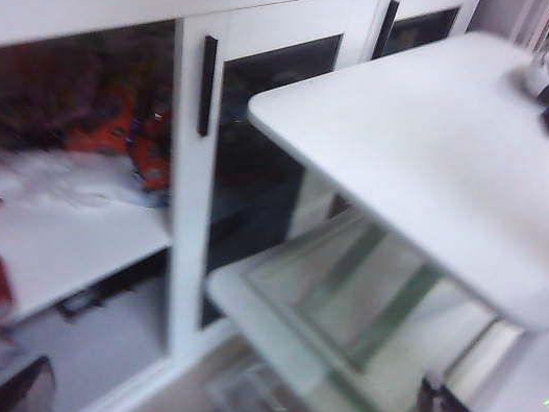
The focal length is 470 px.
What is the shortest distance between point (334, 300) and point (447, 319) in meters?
0.231

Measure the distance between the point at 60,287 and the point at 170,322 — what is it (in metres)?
0.329

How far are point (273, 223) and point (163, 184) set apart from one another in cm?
27.6

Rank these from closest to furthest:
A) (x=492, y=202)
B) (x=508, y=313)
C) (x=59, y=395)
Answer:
(x=59, y=395) < (x=508, y=313) < (x=492, y=202)

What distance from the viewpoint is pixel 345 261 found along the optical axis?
873mm

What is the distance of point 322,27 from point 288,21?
88mm

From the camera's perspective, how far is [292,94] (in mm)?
696

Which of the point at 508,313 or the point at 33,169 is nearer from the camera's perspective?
the point at 508,313

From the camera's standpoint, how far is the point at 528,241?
1.761 ft

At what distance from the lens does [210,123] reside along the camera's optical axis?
0.699m

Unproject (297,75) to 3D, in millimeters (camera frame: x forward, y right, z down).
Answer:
(780, 38, -217)

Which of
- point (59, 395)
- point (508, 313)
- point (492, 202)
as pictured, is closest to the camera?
point (59, 395)

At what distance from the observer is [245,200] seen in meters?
0.910

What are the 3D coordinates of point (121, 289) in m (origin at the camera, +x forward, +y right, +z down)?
(1.221, -0.390, 0.212)

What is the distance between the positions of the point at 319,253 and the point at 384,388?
30.1 centimetres

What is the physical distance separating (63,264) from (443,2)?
2.904ft

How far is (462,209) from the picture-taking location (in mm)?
561

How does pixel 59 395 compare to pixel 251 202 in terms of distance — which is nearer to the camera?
pixel 59 395

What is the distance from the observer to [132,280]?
1.234 meters

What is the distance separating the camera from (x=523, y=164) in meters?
0.661

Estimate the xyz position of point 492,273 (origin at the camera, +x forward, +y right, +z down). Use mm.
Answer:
(489, 224, 70)

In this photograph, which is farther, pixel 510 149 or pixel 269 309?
pixel 269 309

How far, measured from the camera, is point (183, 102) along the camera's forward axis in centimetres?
64.1
